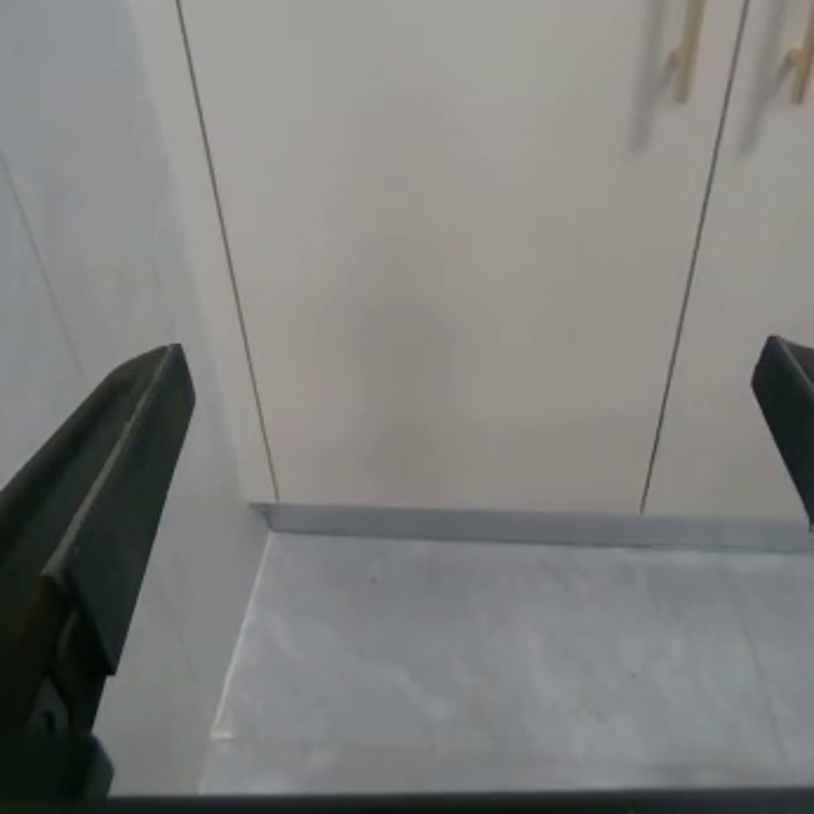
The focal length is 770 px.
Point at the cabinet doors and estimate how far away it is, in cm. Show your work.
Position in the image: (471, 227)
Endpoints: (229, 238), (695, 238)
Apparent size = 695 - 229 = 466 px
True size ~ 39.0 cm
Distance from the camera = focal length * true size / apparent size = 770 * 39.0 / 466 = 64.4 cm
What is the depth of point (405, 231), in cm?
64.1
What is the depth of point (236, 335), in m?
0.712
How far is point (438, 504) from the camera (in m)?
0.841
